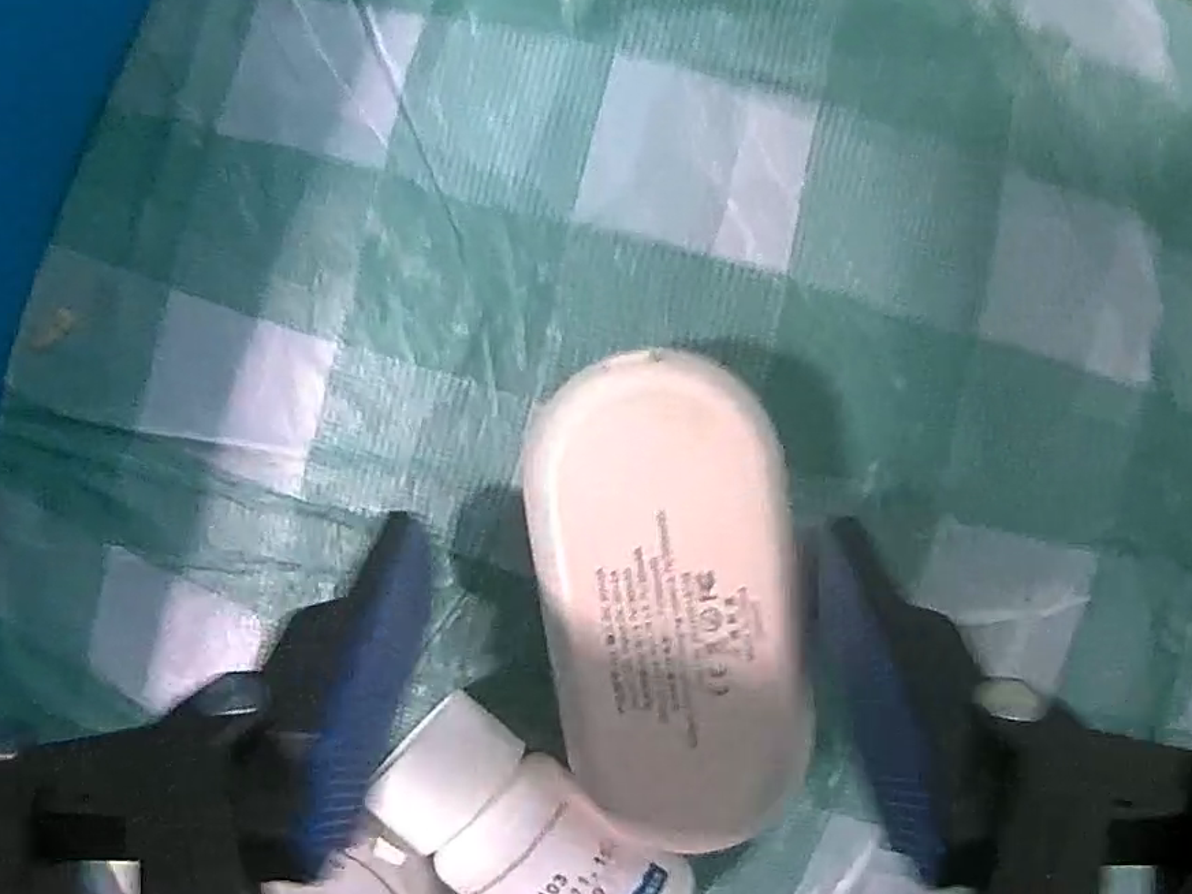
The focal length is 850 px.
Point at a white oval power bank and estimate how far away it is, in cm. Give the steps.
Location: (666, 602)
Edges: (542, 621), (799, 582)
Apparent size = √((799 − 542)² + (621 − 582)²) = 260 px
Physical size ≈ 3.4 cm
Depth = focal length × physical size / apparent size = 850 × 3.4 / 260 = 11.1 cm
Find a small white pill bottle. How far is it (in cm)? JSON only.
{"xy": [537, 853], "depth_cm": 10.2}
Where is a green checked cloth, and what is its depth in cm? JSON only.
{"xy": [926, 202], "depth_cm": 13.2}
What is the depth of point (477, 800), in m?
0.104
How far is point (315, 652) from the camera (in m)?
0.083
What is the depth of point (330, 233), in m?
0.137
